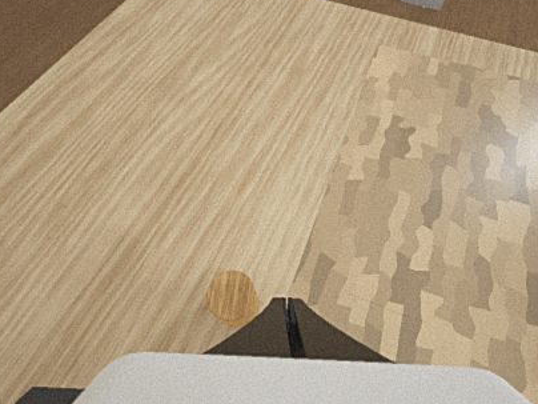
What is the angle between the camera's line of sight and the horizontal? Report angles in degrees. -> 64 degrees
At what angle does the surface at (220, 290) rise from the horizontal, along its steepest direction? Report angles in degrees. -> 0 degrees
